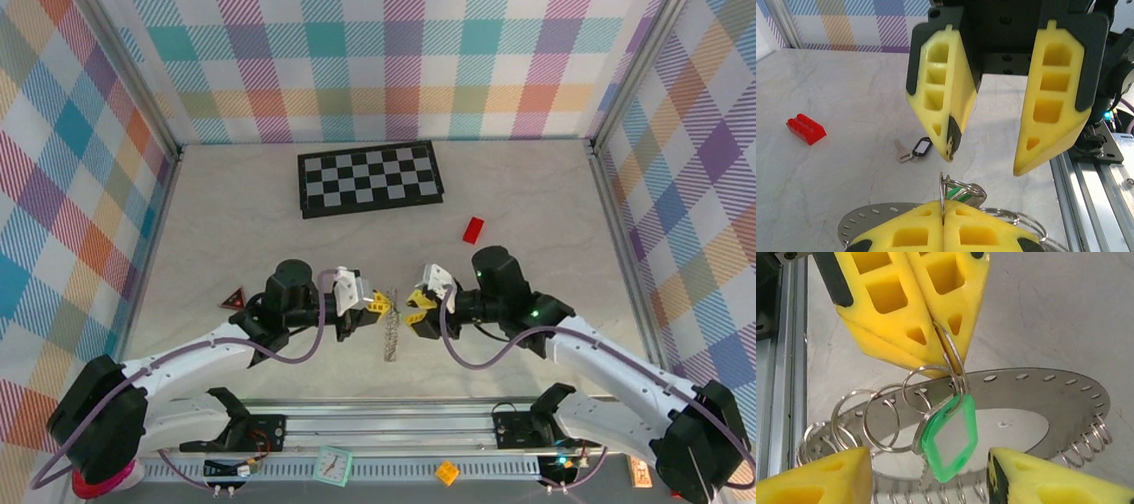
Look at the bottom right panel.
> Hey, is the green key seen at 945,438 within 10 mm of your fingertips right now?
No.
